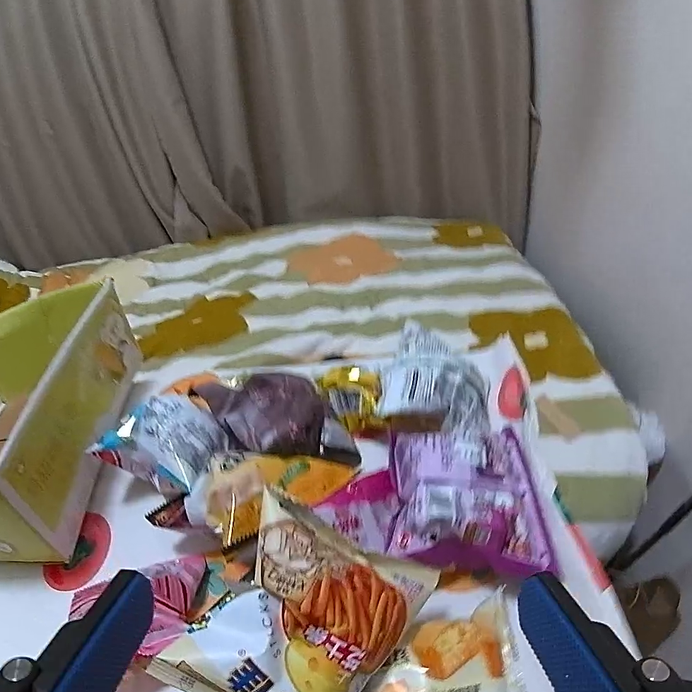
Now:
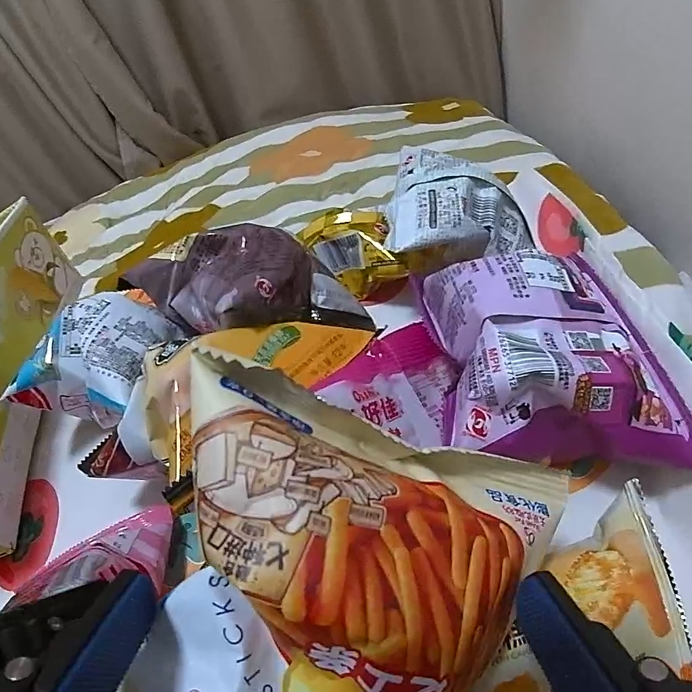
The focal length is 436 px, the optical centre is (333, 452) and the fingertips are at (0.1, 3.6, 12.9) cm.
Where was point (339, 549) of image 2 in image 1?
[326, 586]
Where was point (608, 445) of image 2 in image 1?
[490, 564]
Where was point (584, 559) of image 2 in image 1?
[452, 624]
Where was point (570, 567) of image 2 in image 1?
[443, 627]
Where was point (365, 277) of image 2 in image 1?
[360, 421]
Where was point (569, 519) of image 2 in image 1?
[460, 606]
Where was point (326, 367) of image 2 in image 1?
[322, 491]
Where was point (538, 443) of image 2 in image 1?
[443, 556]
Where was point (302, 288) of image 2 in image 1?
[316, 430]
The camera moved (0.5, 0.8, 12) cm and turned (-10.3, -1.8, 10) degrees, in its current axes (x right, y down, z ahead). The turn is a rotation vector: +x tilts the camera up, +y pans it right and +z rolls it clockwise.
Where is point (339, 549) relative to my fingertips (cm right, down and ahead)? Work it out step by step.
Same point in image 1: (326, 586)
Lens distortion: too large to triangulate
Depth by eye ~ 7.3 cm
Right of the camera = (x - centre x) * depth / focal length = (339 - 333) * 7.3 / 436 = 0.1 cm
Down from the camera = (y - centre y) * depth / focal length = (549 - 452) * 7.3 / 436 = 1.6 cm
From the fingertips = (right, down, depth) - fingertips = (0.1, 1.6, 7.3) - (0.1, 3.6, 12.9) = (0.0, -2.0, -5.6) cm
Between the fingers? no
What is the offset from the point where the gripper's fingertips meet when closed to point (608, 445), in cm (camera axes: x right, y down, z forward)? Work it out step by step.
Same point in image 1: (490, 564)
Lens distortion: too large to triangulate
Depth by eye ~ 15.2 cm
Right of the camera ~ 11.3 cm
Down from the camera ~ -0.3 cm
From the fingertips = (right, down, depth) - fingertips = (11.3, -0.3, 15.2) - (0.1, 3.6, 12.9) = (11.2, -3.9, 2.3) cm
Between the fingers? no
